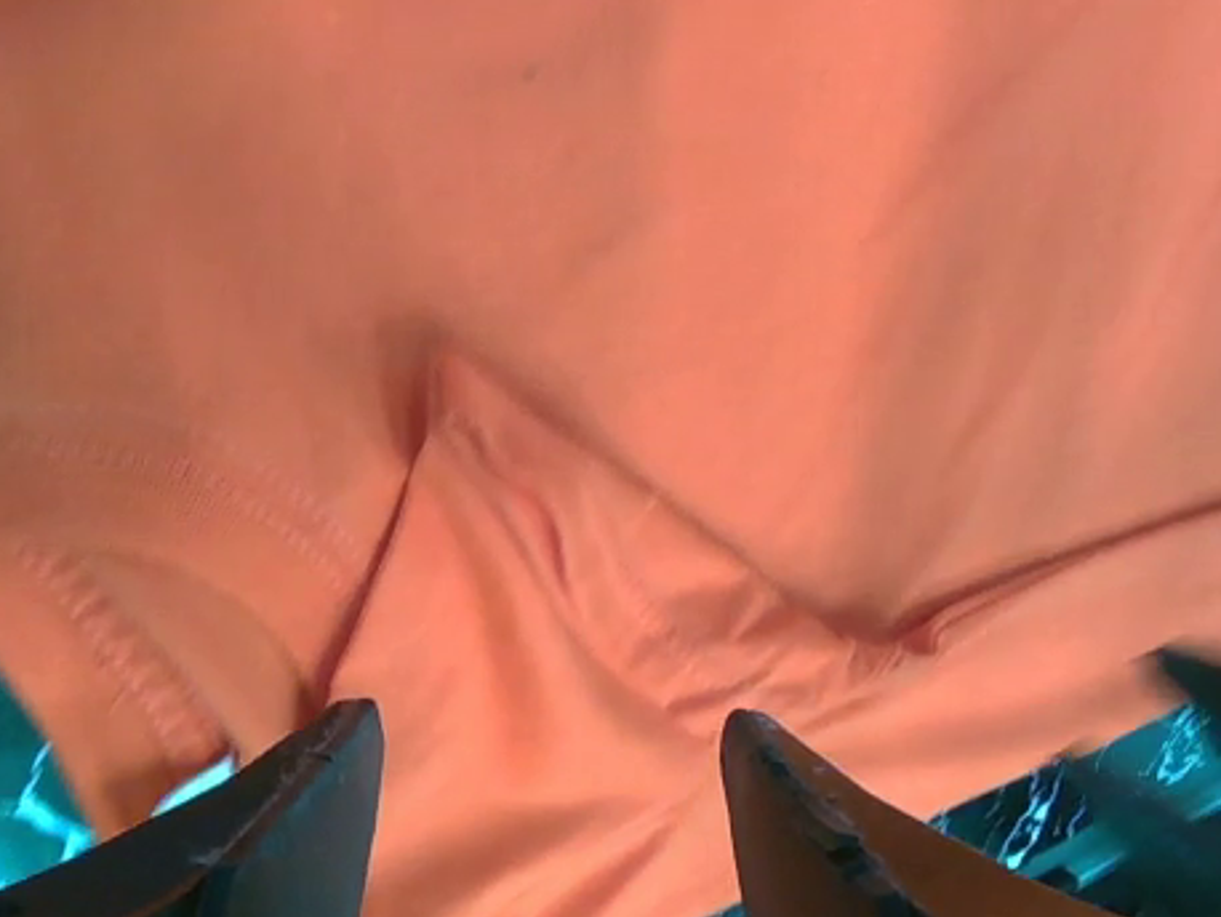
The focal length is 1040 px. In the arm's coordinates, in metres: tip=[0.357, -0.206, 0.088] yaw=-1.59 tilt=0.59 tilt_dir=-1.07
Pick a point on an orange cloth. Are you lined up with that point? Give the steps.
Orange cloth: at (569, 353)
Where the gripper would land: (373, 518)
Gap right in the picture ≈ 0.046 m
Gap up in the picture ≈ 0.023 m
Picture right, in the arm's axes = (cos(yaw), sin(yaw)) = (cos(-1.59), sin(-1.59)) = (-0.019, -1.000)
Picture up, in the arm's axes = (-sin(yaw), cos(yaw)) = (1.000, -0.019)
Move = gap right × picture right + gap up × picture up = 0.046 × (-0.019, -1.000) + 0.023 × (1.000, -0.019) = (0.022, -0.046) m
New position = tip + move = (0.357, -0.206) + (0.022, -0.046) = (0.379, -0.252) m
Distance to move = √(0.022² + (-0.046)²) = 0.051 m
Lined up (within 0.02 m)? 0.051 ≥ 0.02, so no
